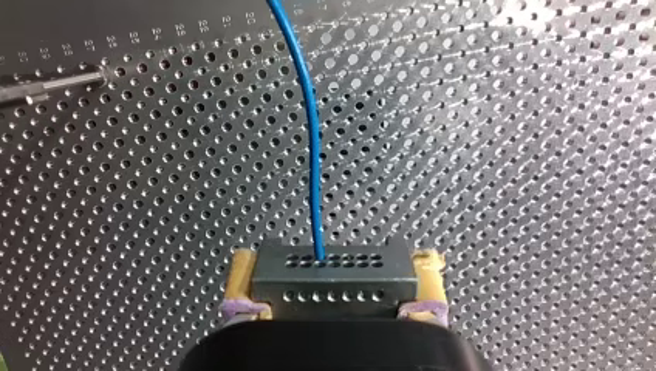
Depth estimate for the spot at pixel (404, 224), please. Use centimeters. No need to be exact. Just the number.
45
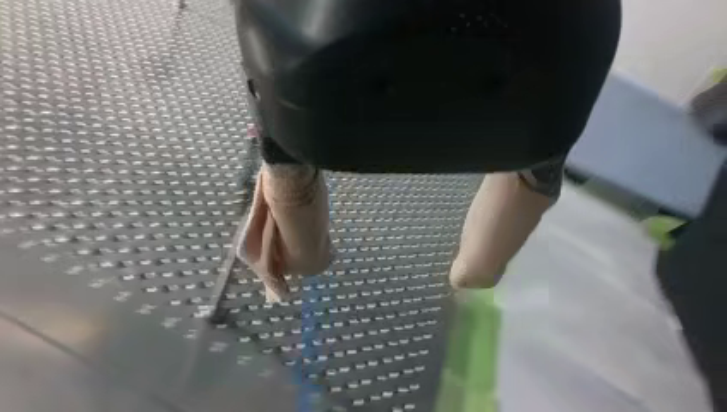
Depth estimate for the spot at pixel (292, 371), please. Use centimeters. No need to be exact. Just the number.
39
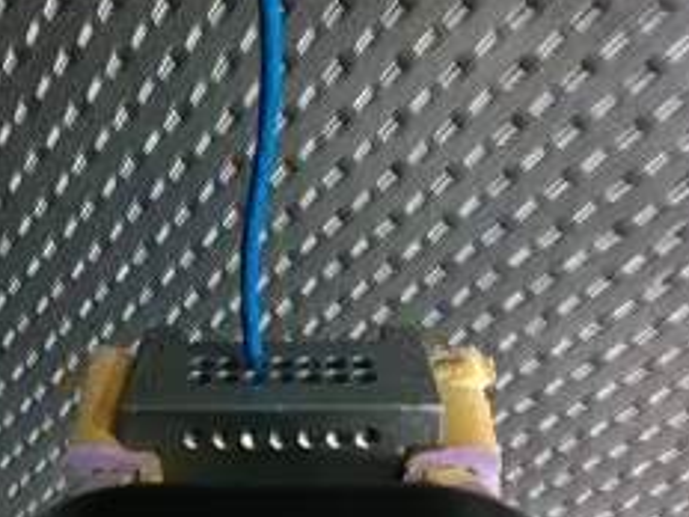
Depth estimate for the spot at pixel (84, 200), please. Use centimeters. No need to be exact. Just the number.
35
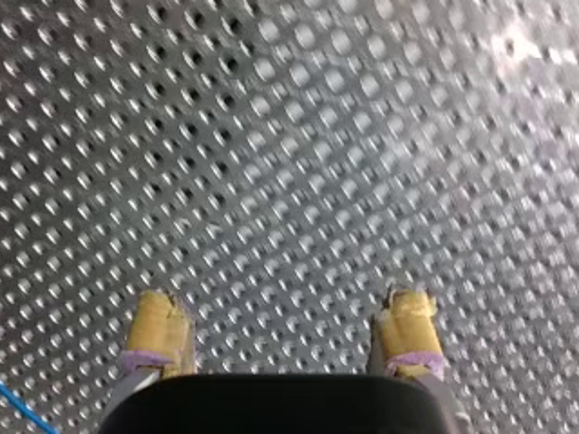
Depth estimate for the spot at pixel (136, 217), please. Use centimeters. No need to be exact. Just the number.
34
